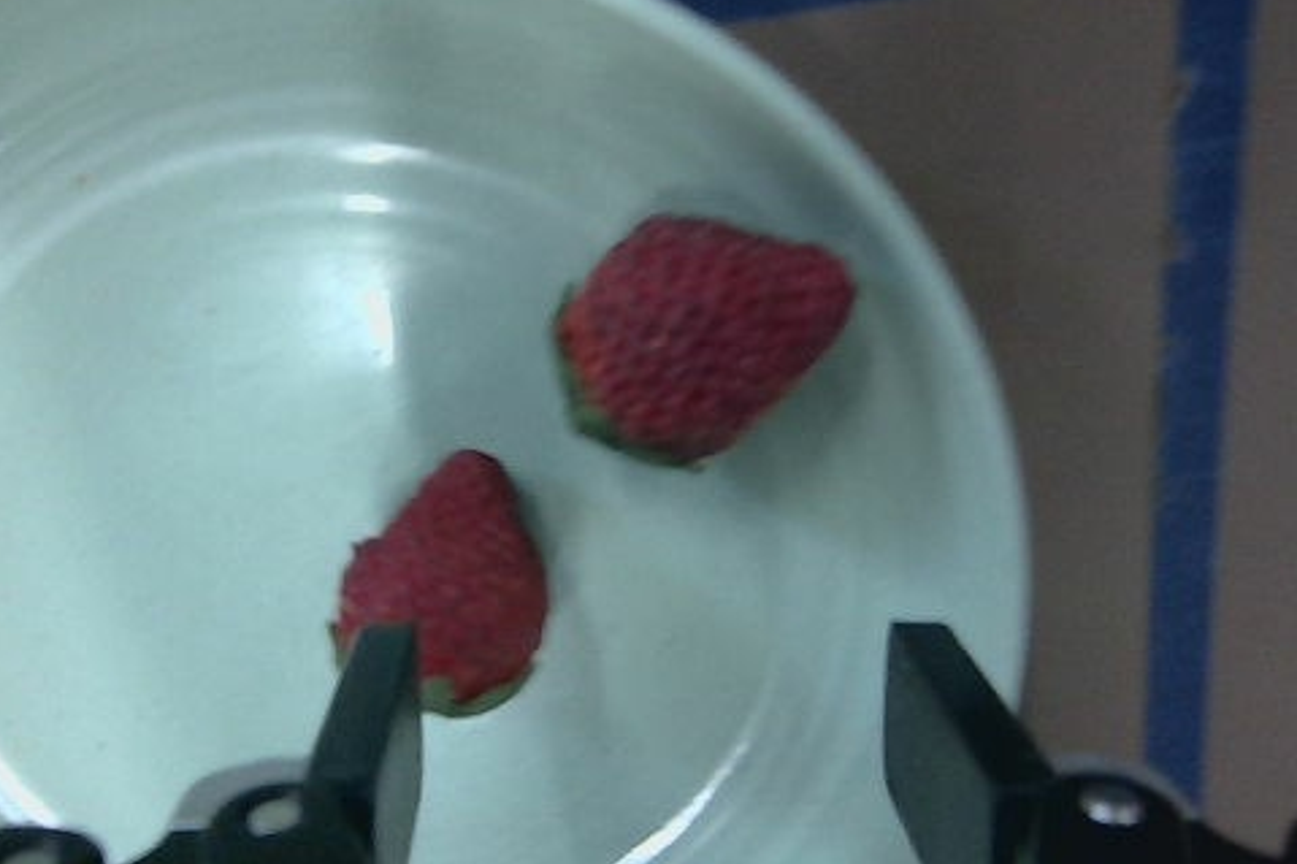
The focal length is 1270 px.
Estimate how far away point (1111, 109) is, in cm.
17.0
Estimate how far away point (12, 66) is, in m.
0.161
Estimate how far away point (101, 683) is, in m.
0.203
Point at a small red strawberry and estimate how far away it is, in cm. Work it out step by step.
Position in the image: (453, 567)
Edge pixels: (376, 536), (539, 628)
Apparent size = sqrt((539 - 376)**2 + (628 - 536)**2) = 187 px
True size ~ 2.6 cm
Depth = focal length * true size / apparent size = 1270 * 2.6 / 187 = 17.7 cm
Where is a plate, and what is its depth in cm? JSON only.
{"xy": [93, 307], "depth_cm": 18.2}
